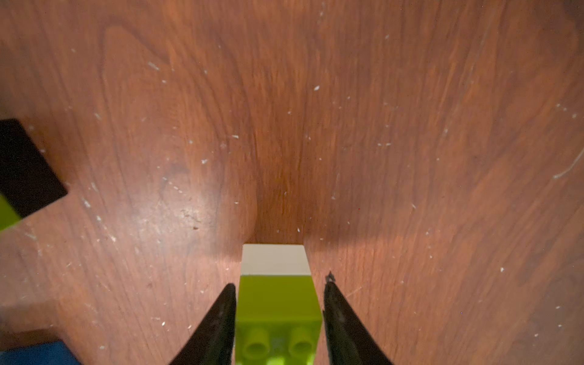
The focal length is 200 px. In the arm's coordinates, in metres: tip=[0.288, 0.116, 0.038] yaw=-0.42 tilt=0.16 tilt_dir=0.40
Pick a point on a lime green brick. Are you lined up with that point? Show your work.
Lime green brick: at (277, 297)
Spot straight below the gripper: (287, 297)
Error right in the picture ≈ -0.006 m
Error up in the picture ≈ 0.013 m
Picture right, in the arm's axes = (cos(yaw), sin(yaw)) = (cos(-0.42), sin(-0.42)) = (0.913, -0.408)
Picture up, in the arm's axes = (-sin(yaw), cos(yaw)) = (0.408, 0.913)
Move = error right * picture right + error up * picture up = -0.006 * (0.913, -0.408) + 0.013 * (0.408, 0.913) = (0.000, 0.014) m
Target = tip + move = (0.288, 0.116) + (0.000, 0.014) = (0.288, 0.130) m
Distance to move = sqrt(0.000^2 + 0.014^2) = 0.014 m
Lined up (within 0.02 m)? 0.014 < 0.02, so yes
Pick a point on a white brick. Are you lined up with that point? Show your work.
White brick: at (274, 258)
Spot straight below the gripper: (287, 297)
Error right in the picture ≈ -0.005 m
Error up in the picture ≈ 0.012 m
Picture right, in the arm's axes = (cos(yaw), sin(yaw)) = (cos(-0.42), sin(-0.42)) = (0.913, -0.408)
Picture up, in the arm's axes = (-sin(yaw), cos(yaw)) = (0.408, 0.913)
Move = error right * picture right + error up * picture up = -0.005 * (0.913, -0.408) + 0.012 * (0.408, 0.913) = (0.000, 0.013) m
Target = tip + move = (0.288, 0.116) + (0.000, 0.013) = (0.288, 0.129) m
Distance to move = sqrt(0.000^2 + 0.013^2) = 0.013 m
Lined up (within 0.02 m)? 0.013 < 0.02, so yes
